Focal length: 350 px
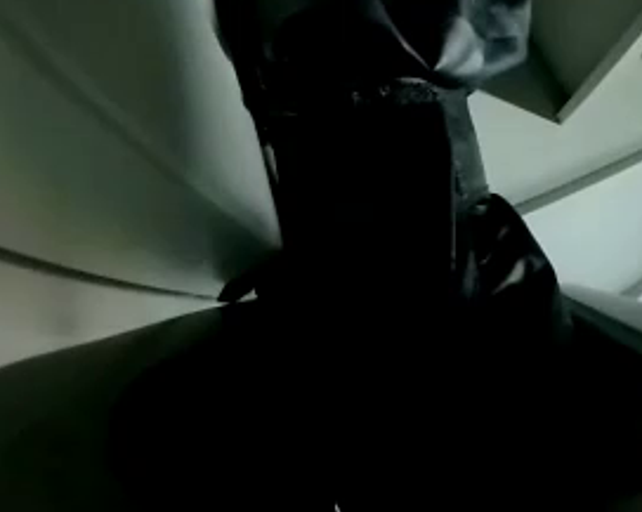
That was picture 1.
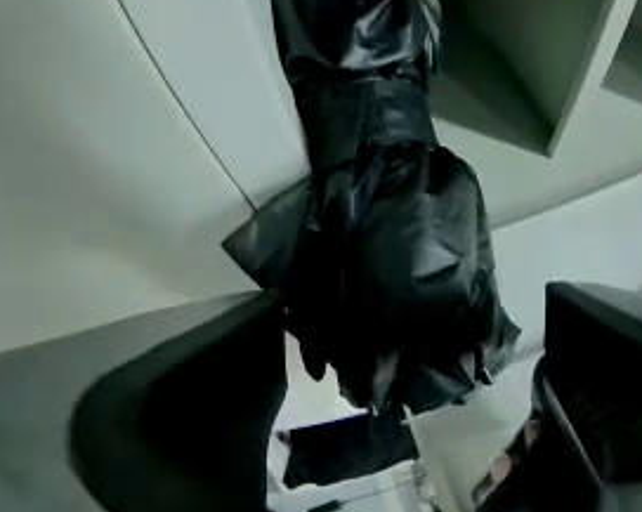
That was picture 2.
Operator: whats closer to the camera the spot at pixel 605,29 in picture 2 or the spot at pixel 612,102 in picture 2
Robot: spot at pixel 605,29 in picture 2
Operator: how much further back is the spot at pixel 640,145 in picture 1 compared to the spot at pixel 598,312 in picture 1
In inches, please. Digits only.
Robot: 4.6
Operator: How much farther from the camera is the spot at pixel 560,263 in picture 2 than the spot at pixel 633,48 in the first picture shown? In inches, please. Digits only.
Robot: 5.1
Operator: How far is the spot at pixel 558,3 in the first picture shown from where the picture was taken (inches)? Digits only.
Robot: 6.2
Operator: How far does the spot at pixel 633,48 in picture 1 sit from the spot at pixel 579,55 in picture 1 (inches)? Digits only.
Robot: 1.8
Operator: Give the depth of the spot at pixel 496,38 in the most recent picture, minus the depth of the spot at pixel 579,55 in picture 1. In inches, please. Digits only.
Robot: 4.3
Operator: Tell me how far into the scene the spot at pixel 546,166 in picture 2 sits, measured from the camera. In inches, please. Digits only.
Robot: 10.2
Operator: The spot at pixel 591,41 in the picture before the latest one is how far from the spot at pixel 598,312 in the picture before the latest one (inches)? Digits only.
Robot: 7.1
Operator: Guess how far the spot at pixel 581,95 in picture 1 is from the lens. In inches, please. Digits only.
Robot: 7.0
